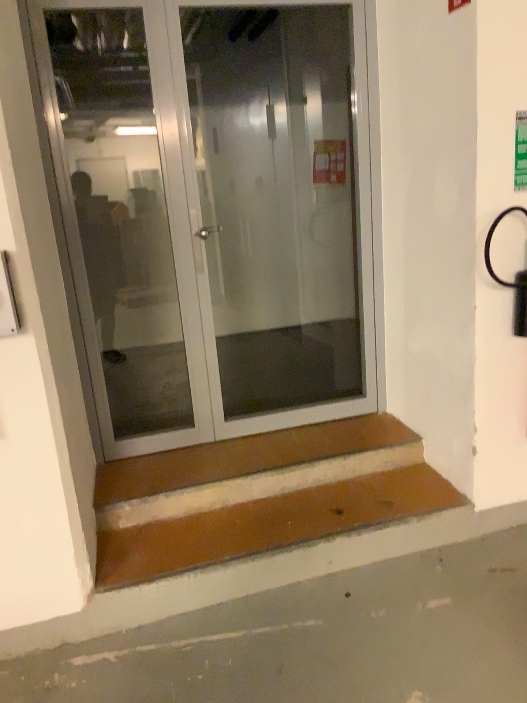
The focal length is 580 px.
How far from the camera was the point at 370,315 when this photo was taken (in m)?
2.94

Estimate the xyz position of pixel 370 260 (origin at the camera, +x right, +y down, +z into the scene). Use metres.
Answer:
(0.53, -0.41, 2.86)

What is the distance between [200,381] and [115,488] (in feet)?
2.09

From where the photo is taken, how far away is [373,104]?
270 cm

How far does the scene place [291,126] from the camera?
4.86 m

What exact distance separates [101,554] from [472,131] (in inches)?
84.1

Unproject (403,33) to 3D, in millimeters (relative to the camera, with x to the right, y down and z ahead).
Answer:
(590, -1297, 2436)

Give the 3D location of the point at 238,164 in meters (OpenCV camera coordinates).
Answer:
(-0.19, -1.48, 4.83)

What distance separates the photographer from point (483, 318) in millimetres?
2275

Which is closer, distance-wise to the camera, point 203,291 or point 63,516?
point 63,516

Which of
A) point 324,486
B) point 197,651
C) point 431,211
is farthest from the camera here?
point 324,486

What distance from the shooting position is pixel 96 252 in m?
4.62

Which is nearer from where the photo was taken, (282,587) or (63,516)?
(63,516)

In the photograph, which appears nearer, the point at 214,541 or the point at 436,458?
the point at 214,541

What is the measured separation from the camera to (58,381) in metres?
2.02

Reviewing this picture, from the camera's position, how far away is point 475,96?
2096 mm

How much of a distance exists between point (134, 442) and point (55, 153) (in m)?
1.38

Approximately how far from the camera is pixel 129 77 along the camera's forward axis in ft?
14.5

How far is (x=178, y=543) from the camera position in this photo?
234 cm

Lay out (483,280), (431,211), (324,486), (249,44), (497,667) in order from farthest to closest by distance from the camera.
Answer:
1. (249,44)
2. (324,486)
3. (431,211)
4. (483,280)
5. (497,667)

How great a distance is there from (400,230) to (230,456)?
4.34ft

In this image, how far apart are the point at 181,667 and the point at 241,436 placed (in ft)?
3.69

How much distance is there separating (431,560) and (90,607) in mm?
1337
